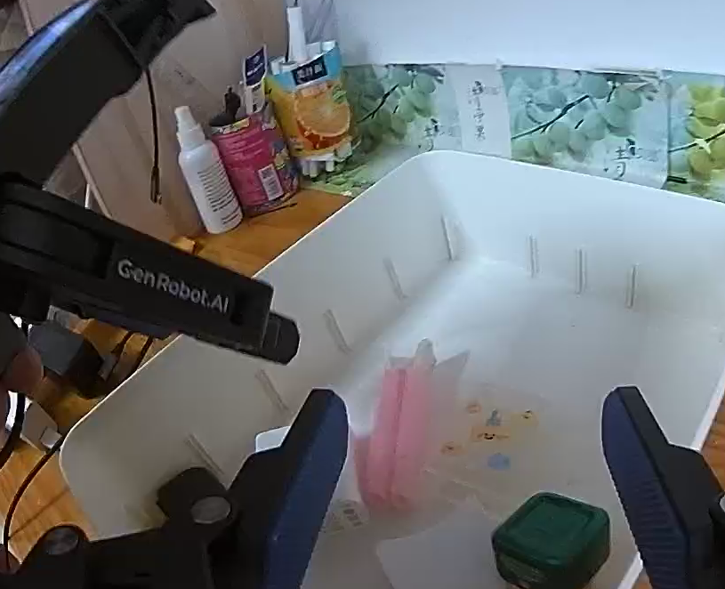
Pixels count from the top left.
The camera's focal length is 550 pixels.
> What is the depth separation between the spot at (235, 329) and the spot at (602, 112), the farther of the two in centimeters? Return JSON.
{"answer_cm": 27.3}
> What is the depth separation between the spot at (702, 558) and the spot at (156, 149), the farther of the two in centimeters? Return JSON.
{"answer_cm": 42.2}
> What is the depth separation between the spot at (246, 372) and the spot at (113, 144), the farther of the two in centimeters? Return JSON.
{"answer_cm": 16.6}
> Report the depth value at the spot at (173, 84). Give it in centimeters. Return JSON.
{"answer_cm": 51.1}
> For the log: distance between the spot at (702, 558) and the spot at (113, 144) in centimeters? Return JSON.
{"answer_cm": 54.8}
